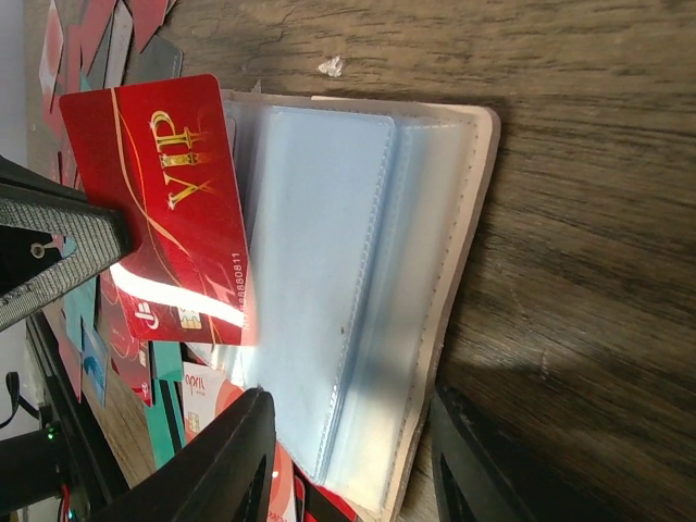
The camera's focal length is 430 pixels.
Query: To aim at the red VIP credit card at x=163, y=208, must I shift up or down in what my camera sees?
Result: up
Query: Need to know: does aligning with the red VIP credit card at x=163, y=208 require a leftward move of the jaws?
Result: yes
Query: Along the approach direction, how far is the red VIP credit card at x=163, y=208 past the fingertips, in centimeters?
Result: 5.8
